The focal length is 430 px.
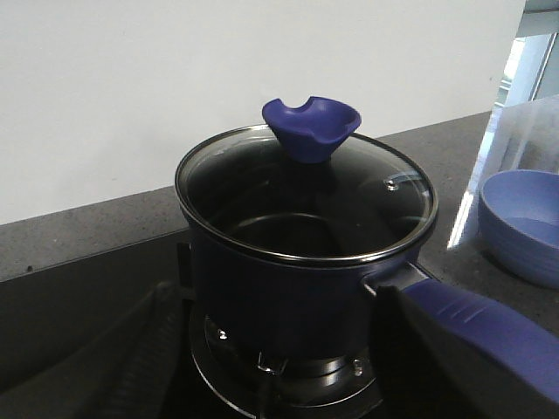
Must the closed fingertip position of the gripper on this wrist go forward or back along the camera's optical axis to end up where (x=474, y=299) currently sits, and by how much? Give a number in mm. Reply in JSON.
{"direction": "forward", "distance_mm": 62}

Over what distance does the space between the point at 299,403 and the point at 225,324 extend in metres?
0.083

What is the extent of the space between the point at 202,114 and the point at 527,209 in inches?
15.35

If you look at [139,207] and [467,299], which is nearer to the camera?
[467,299]

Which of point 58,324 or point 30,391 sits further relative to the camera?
point 58,324

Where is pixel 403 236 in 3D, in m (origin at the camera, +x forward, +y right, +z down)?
(0.242, 0.069, 0.025)

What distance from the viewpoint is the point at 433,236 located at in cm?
49.5

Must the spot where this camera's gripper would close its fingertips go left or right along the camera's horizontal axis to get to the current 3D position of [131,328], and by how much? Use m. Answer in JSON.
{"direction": "left", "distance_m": 0.029}

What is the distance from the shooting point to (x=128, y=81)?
45.7cm

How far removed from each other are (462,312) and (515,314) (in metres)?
0.021

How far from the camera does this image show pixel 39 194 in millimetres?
470

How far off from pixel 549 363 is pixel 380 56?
1.779 ft

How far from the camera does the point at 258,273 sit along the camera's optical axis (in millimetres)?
229

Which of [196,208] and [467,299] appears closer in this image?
[467,299]

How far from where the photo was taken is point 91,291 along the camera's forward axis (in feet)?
1.289

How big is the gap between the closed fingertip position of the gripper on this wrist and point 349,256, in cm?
10.7

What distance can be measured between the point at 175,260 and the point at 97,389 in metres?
0.376

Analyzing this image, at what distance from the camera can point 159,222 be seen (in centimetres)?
48.2

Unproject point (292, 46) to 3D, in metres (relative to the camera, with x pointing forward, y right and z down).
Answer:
(0.540, 0.015, -0.182)

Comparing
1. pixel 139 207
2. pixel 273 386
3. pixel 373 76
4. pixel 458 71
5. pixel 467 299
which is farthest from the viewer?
pixel 458 71

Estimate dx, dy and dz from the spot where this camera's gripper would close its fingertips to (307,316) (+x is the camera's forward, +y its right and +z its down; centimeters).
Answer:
(12.5, 1.5, 3.6)

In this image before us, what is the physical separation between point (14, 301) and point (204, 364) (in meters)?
0.187

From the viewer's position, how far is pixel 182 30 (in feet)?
1.514

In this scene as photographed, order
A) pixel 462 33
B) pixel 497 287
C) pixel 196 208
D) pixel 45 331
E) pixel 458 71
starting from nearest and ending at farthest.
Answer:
pixel 196 208, pixel 45 331, pixel 497 287, pixel 462 33, pixel 458 71

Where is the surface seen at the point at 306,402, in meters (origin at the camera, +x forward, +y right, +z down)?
(0.302, 0.018, 0.147)

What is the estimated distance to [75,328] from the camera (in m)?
0.359

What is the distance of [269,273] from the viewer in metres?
0.225
